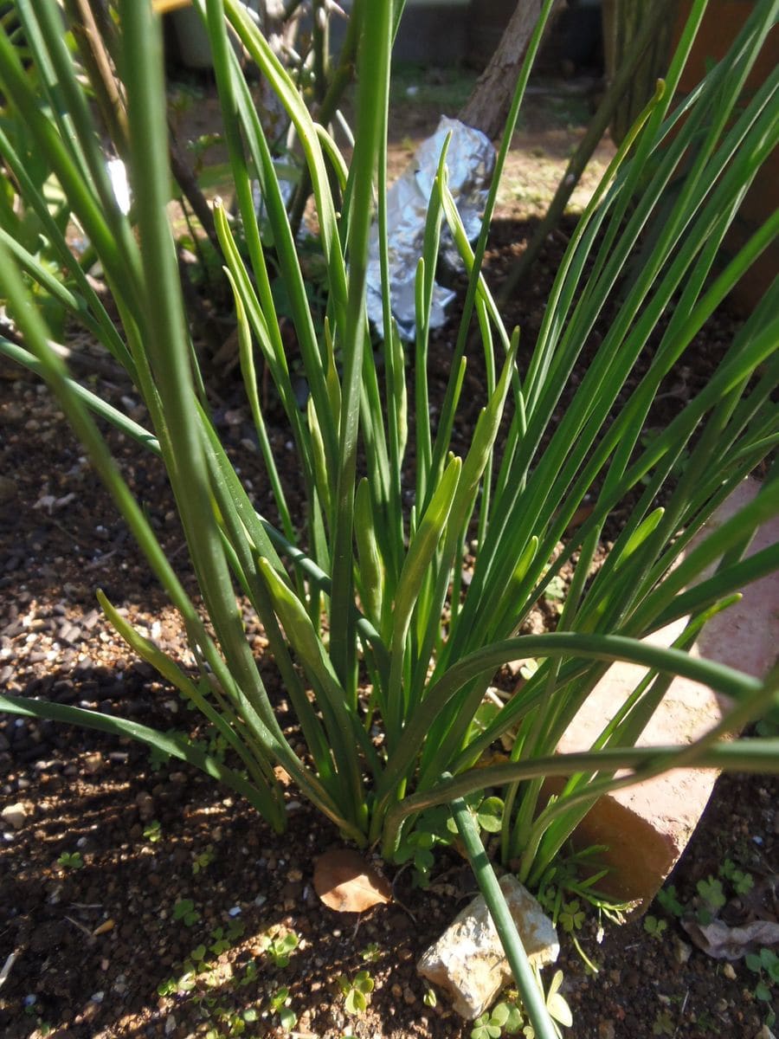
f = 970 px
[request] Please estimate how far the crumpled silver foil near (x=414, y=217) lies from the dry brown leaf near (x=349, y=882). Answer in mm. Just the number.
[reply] 564
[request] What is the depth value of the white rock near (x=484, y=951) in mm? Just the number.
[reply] 452
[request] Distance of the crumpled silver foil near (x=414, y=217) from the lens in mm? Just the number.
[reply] 831
